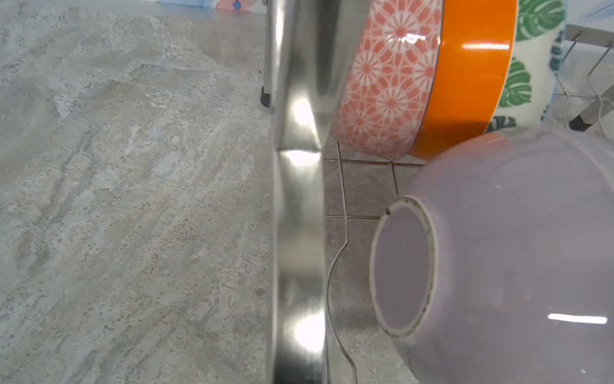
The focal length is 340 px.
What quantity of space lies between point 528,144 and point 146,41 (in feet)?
0.977

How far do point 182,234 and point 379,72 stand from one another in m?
0.156

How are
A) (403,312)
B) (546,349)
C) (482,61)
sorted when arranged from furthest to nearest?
(482,61), (403,312), (546,349)

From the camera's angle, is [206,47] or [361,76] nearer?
[361,76]

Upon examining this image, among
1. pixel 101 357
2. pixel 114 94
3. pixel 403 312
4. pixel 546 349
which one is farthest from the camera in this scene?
pixel 114 94

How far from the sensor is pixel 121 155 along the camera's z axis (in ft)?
0.807

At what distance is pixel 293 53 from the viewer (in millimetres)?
58

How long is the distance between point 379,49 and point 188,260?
161 mm

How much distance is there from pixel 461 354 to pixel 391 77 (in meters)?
0.103

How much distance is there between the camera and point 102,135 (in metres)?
0.251

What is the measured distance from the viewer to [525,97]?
6.10 inches

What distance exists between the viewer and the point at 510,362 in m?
0.092

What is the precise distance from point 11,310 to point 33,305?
0.011 m

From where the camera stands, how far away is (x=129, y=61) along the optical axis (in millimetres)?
288

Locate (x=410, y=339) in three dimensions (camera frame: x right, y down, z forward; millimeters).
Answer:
(36, 48, 112)

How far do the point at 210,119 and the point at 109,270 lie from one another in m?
0.126

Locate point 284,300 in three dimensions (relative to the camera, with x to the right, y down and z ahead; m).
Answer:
(-0.004, 0.020, 0.065)

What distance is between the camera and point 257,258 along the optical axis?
22.5 centimetres

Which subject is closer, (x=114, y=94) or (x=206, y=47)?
(x=114, y=94)

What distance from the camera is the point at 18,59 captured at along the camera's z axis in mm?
271

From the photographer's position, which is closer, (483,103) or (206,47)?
(483,103)

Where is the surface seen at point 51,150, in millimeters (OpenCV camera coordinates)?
(-174, -25, 240)

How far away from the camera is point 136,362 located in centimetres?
18.5
